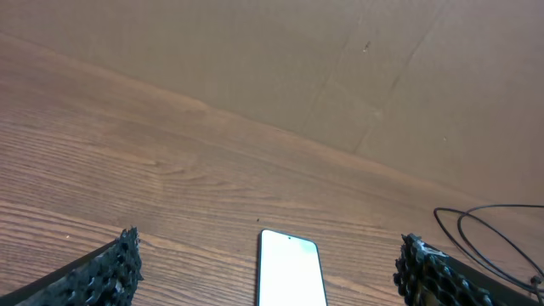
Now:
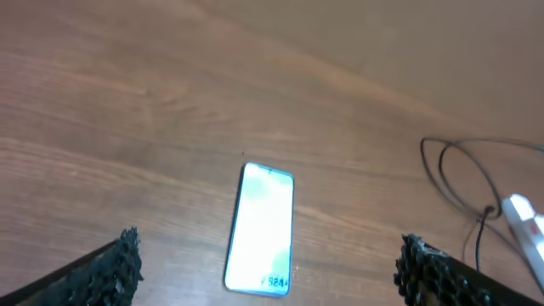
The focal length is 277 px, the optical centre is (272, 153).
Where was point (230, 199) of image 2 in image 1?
[249, 268]
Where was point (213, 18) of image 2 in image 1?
[218, 109]
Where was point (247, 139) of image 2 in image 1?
[261, 207]
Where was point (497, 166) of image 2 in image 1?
[518, 235]
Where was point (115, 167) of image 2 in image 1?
[116, 231]
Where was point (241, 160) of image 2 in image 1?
[257, 227]
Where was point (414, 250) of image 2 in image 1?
on the gripper
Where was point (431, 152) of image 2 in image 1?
[447, 221]
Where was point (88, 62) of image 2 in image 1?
[100, 136]
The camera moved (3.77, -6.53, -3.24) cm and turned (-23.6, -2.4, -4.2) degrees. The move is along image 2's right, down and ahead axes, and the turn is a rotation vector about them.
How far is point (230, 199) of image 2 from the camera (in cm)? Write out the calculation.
Same point in image 1: (249, 268)
Lens distortion: small
Corrected for the turn = (249, 268) rotated by (23.6, 2.4, 4.2) degrees = (258, 146)
Parallax in y = 146 - 199 = -53 px
Pixels from centre = 146 - 153 = -7 px
Depth = (focal length * move down - pixels from centre * move ahead) / parallax = (277 * (-6.53) - (-7) * (-3.24)) / (-53) = (-1808.81 - 22.68) / (-53) = -1831.49 / (-53) = 34.6 cm
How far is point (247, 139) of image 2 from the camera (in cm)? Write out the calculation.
Same point in image 1: (261, 207)
Lens distortion: small
Corrected for the turn = (261, 207) rotated by (23.6, 2.4, 4.2) degrees = (273, 91)
Parallax in y = 91 - 139 = -48 px
Pixels from centre = 91 - 153 = -62 px
Depth = (focal length * move down - pixels from centre * move ahead) / parallax = (277 * (-6.53) - (-62) * (-3.24)) / (-48) = (-1808.81 - 200.88) / (-48) = -2009.69 / (-48) = 41.9 cm
